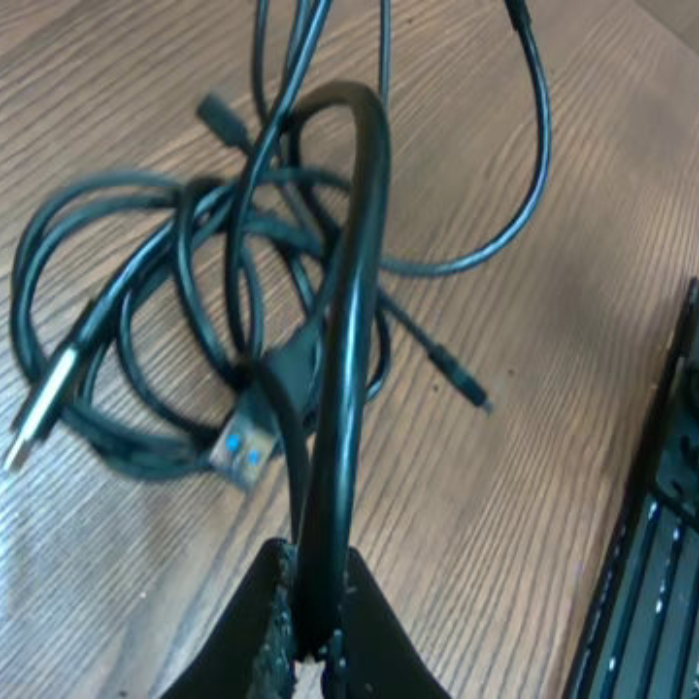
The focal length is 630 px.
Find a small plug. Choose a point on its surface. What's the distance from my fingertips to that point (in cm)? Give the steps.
Where the fingertips would meet: at (314, 574), depth ~ 9.5 cm
Small plug: at (35, 420), depth ~ 28.9 cm
Ahead = object depth - fingertip depth = 28.9 - 9.5 = 19.4 cm
Right of the fingertips ~ -13.0 cm
Down from the fingertips ~ -0.2 cm
Straight-line distance = sqrt(ahead**2 + right**2 + down**2) = sqrt(19.4**2 + (-13.0)**2 + (-0.2)**2) = 23.4 cm
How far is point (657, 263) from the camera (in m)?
0.541
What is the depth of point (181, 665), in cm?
26.8
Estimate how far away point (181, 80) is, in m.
0.420
